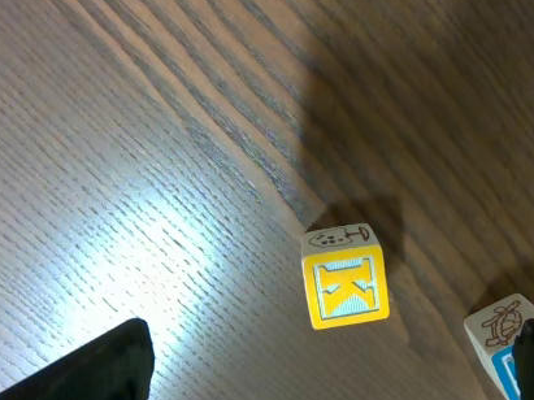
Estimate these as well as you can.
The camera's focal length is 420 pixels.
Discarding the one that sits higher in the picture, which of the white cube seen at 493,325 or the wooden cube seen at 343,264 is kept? the white cube
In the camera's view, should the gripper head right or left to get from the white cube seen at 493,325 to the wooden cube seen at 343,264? left
